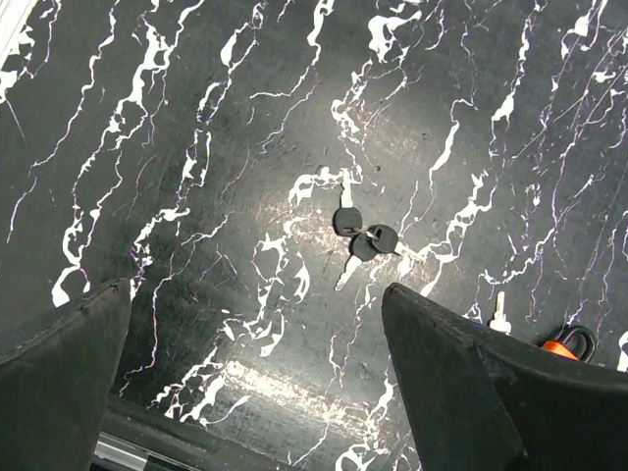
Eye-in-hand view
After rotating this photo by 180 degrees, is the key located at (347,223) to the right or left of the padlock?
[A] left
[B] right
B
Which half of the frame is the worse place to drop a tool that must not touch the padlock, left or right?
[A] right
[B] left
A
